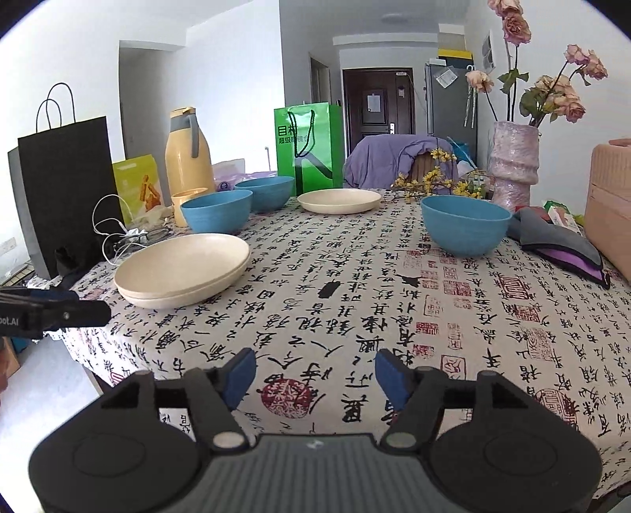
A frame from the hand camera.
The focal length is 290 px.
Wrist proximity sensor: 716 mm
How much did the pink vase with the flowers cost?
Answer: Can't tell from the photo.
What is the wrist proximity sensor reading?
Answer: 716 mm
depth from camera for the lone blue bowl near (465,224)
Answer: About 0.34 metres.
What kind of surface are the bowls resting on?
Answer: A table with a patterned cloth.
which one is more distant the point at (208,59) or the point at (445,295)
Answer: The point at (208,59).
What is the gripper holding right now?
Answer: Nothing, it's empty.
